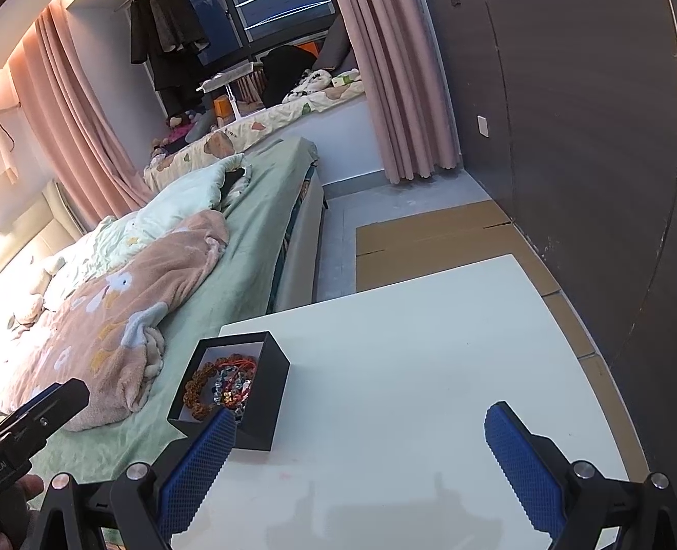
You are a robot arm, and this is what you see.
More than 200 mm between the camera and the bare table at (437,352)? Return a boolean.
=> true
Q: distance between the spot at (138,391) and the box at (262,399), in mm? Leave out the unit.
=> 275
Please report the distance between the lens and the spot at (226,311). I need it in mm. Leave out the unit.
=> 535
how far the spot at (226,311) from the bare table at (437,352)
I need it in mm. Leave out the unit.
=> 375
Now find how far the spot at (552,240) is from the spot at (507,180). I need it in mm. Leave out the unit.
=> 382
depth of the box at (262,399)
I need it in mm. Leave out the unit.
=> 294
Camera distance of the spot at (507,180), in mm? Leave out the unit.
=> 1122
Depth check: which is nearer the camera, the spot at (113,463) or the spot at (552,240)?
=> spot at (113,463)
